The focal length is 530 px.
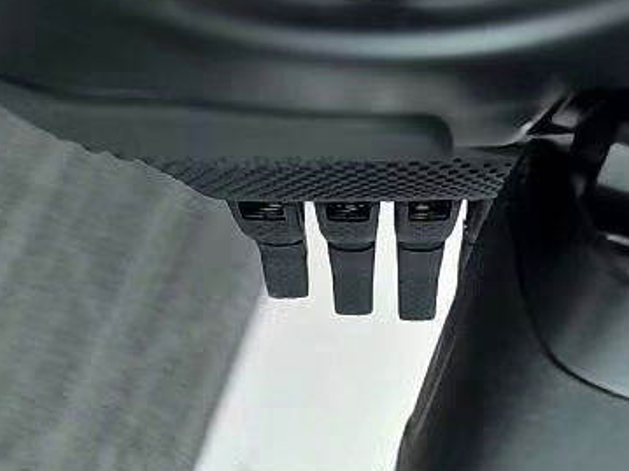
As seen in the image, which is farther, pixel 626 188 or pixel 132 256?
pixel 132 256

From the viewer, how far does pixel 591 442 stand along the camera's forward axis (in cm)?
5.4

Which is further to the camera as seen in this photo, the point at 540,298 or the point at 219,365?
the point at 219,365

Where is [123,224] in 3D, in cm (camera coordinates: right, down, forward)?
(-21.7, -1.0, 66.1)

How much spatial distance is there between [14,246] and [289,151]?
1.994ft

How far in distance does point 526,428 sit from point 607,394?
0.42 inches

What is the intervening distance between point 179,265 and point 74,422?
0.21 metres

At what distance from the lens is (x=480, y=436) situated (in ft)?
0.20

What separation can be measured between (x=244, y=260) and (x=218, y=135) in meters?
0.68

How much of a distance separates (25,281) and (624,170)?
64.4 centimetres

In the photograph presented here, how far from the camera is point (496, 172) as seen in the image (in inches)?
3.32

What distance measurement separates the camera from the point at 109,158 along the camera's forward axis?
0.66 m

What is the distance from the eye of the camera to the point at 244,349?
683mm

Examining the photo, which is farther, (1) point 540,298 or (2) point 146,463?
(2) point 146,463

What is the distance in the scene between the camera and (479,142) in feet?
0.21

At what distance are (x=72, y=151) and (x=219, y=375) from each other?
0.32m

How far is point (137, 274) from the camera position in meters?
0.67

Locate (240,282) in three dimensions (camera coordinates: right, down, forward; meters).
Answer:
(-0.098, 0.066, 0.739)

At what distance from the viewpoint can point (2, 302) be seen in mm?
589

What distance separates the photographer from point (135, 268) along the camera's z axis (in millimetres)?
666

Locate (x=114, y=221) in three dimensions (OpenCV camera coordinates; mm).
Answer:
(-225, -13, 656)
